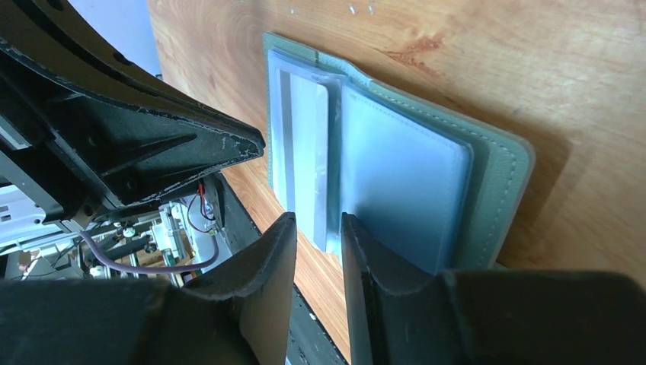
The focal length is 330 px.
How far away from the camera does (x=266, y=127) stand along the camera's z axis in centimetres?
23.2

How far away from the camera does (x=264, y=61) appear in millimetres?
199

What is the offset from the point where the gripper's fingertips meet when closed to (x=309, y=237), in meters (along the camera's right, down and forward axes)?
(0.000, 0.014, 0.032)

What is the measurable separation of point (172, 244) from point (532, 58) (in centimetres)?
151.9

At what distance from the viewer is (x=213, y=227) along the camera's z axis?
0.473 metres

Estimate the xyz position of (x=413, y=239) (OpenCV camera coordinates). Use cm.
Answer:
(3.1, 2.0, 10.9)

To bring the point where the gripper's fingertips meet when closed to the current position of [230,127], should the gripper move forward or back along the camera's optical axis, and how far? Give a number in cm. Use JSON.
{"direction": "forward", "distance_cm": 2.0}

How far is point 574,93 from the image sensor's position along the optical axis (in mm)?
71

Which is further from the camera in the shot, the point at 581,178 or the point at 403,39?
the point at 403,39

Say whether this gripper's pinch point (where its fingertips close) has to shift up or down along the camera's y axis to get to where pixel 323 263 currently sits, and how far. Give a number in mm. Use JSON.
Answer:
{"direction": "down", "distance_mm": 35}

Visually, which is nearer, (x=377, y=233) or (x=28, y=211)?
(x=377, y=233)

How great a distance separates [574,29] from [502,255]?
6.1cm

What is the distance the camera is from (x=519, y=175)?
0.255 feet

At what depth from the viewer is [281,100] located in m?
0.171

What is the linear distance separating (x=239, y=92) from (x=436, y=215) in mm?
208

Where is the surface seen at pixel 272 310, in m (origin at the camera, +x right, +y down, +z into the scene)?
(-0.011, 0.031, 0.078)

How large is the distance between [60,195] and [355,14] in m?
0.154

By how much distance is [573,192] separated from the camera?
0.076 m

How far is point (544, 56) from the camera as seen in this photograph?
7.4cm

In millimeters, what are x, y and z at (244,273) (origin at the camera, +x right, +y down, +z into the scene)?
(-18, 22, 78)

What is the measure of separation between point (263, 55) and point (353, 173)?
0.115m

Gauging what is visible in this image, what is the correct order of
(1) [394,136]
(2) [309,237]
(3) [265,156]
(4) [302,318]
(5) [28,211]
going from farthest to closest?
1. (5) [28,211]
2. (4) [302,318]
3. (3) [265,156]
4. (2) [309,237]
5. (1) [394,136]

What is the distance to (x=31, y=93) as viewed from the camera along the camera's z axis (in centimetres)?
13.3

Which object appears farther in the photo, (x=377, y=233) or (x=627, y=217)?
(x=377, y=233)

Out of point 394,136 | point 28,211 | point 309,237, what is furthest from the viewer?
point 28,211

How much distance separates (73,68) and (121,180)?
57 mm

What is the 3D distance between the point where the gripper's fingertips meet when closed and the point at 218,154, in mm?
65
